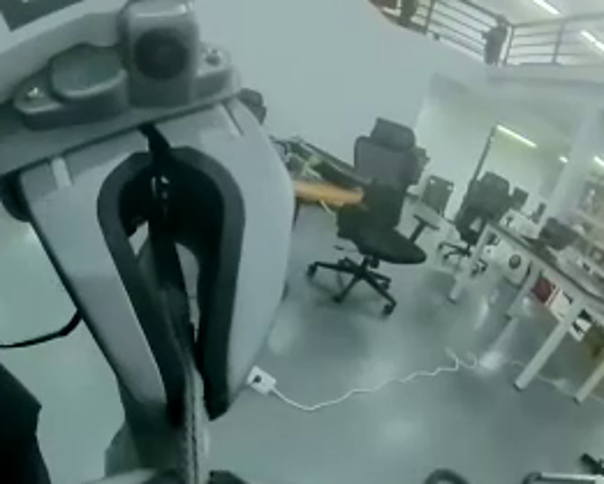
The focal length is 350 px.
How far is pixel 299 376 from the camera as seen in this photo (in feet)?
4.942

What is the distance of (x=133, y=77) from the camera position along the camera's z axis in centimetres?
10.4

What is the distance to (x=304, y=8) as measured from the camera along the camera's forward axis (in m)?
3.800

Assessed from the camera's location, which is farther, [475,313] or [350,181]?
[475,313]

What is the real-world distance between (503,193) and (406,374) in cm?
268.7

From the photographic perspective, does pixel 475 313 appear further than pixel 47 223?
Yes

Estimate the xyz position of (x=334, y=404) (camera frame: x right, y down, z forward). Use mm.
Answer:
(162, 680, 1418)

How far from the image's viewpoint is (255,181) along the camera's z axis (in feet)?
0.409

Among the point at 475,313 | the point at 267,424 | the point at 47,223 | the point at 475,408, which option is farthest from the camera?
the point at 475,313

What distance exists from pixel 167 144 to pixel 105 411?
1.228 meters

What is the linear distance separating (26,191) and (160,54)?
6.5cm

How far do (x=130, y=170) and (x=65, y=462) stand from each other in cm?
114.1

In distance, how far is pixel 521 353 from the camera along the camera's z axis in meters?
2.559

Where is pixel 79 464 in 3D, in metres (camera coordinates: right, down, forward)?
(-0.643, 0.677, 0.772)

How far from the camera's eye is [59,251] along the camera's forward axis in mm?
94

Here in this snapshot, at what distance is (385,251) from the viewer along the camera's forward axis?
7.173 ft

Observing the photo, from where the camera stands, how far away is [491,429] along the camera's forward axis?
1609mm

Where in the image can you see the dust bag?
(190, 466)
